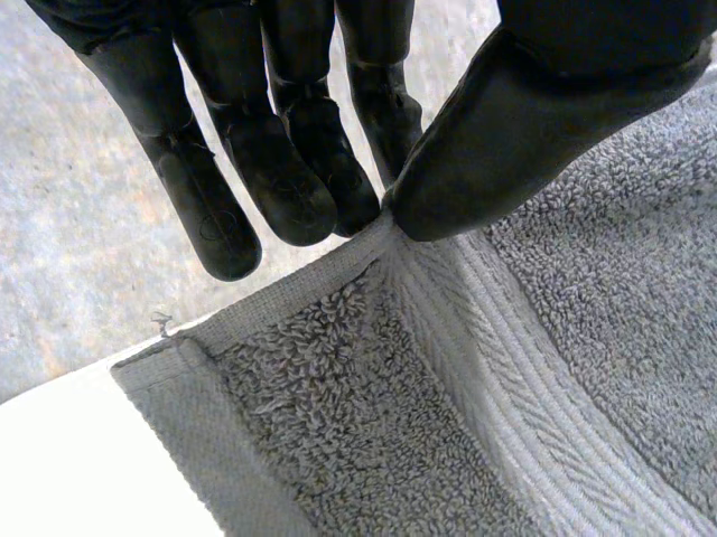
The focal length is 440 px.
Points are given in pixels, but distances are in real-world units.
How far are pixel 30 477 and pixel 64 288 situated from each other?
9.62 inches

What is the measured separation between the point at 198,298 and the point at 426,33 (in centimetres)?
48.7

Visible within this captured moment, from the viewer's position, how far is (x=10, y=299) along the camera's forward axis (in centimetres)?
48.3

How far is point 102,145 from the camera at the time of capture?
494 mm

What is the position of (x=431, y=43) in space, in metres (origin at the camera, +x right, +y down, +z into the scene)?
(0.105, -0.333, 0.633)

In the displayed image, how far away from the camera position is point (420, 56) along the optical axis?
630 mm

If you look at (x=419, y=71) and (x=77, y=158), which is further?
(x=419, y=71)

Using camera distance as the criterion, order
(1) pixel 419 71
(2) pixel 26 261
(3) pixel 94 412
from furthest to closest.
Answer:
(1) pixel 419 71 → (2) pixel 26 261 → (3) pixel 94 412

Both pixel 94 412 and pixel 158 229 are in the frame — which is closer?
pixel 94 412

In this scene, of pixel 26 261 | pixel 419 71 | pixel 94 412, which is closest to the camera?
pixel 94 412

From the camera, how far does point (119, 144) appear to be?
0.50m

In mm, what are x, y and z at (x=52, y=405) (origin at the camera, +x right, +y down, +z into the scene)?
(-311, 135, 440)

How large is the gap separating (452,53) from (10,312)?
66.4 cm

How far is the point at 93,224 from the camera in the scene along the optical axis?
503 mm

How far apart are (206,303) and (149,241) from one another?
104 millimetres

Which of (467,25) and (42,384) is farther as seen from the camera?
(467,25)

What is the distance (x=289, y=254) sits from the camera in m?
0.60

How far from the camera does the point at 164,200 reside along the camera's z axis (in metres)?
0.53

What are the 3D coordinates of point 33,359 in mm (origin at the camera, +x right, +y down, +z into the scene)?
(-375, 101, 501)

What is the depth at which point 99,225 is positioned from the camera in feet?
1.66

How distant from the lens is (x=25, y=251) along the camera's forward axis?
1.581ft

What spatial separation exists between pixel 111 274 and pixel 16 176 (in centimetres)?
13.9

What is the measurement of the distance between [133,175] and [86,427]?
28.6 centimetres
